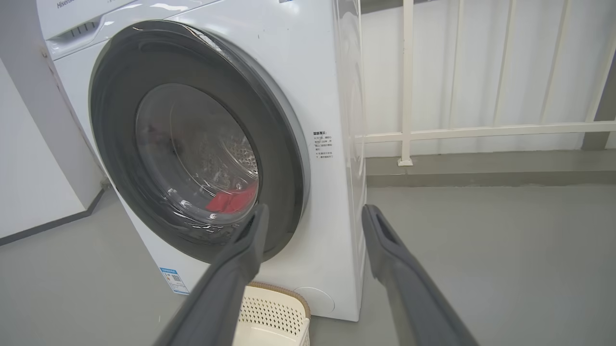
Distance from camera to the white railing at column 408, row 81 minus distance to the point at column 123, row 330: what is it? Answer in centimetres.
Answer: 44.2 cm.
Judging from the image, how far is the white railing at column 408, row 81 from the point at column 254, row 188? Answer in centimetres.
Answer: 102.2 cm.
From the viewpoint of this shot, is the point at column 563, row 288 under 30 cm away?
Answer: No.
